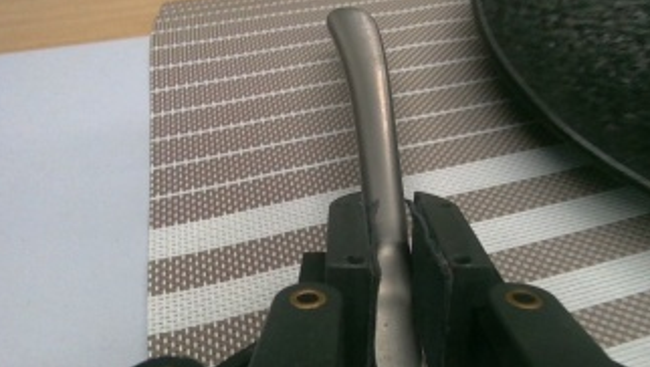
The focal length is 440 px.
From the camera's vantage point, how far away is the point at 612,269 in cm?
12.0

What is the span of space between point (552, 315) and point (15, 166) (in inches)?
6.59

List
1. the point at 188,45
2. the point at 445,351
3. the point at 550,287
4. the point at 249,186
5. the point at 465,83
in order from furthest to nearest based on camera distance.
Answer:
the point at 188,45, the point at 465,83, the point at 249,186, the point at 550,287, the point at 445,351

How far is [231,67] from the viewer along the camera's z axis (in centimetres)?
17.9

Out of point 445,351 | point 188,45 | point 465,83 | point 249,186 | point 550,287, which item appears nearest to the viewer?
point 445,351

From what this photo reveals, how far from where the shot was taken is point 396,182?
0.112 metres

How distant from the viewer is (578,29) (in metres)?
0.164

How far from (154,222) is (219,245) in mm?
23

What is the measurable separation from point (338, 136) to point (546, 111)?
0.219ft

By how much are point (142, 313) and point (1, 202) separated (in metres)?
0.066

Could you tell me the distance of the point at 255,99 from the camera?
0.548 ft

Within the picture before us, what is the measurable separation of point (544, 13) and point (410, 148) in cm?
7.8

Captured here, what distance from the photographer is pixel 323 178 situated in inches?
5.68

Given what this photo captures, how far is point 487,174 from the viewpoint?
142 mm

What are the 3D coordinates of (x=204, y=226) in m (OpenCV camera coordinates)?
(-0.036, 0.013, 0.136)

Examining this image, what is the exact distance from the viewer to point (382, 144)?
0.391 ft

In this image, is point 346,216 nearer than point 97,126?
Yes

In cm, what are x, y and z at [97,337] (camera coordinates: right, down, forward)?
(-6.0, 4.1, 11.7)

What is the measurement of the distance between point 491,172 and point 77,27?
0.691ft

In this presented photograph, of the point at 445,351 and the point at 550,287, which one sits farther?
the point at 550,287

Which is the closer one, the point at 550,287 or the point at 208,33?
the point at 550,287

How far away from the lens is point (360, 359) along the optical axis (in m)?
0.076

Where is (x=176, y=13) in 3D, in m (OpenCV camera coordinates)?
(-0.067, -0.077, 0.206)
